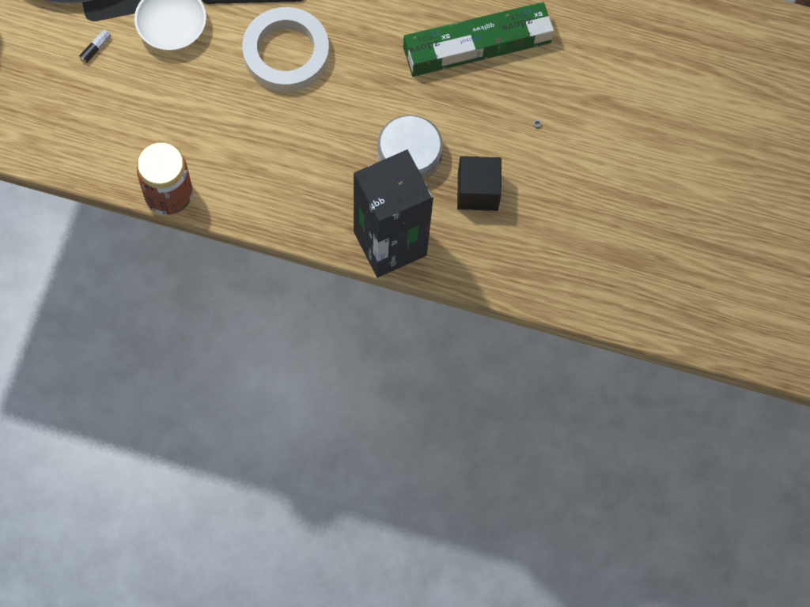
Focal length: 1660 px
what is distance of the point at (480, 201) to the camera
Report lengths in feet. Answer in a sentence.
The depth of the point at (480, 201) is 7.0 ft.
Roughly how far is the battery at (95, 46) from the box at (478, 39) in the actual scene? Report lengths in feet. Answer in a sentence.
The actual distance between the battery at (95, 46) and the box at (478, 39) is close to 1.7 ft.
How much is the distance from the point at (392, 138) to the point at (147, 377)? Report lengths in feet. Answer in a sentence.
The point at (147, 377) lies at a distance from the point at (392, 138) of about 2.5 ft.
